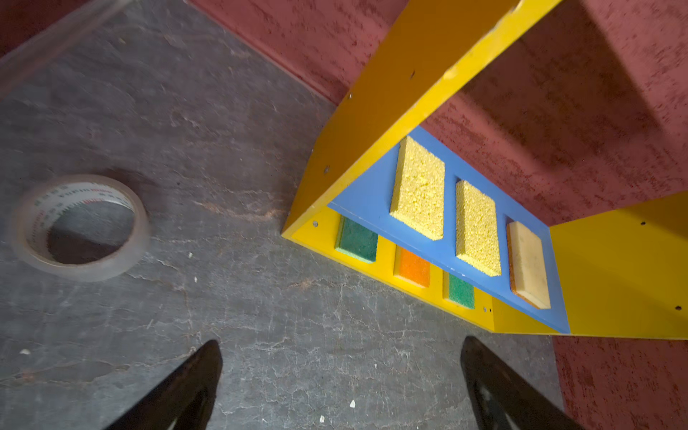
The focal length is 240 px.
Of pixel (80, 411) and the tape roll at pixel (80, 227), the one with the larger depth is the tape roll at pixel (80, 227).
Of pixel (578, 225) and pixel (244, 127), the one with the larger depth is pixel (578, 225).
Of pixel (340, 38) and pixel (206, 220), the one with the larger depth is pixel (340, 38).
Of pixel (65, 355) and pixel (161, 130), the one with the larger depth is pixel (161, 130).
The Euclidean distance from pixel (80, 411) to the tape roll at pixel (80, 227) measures 16 cm.
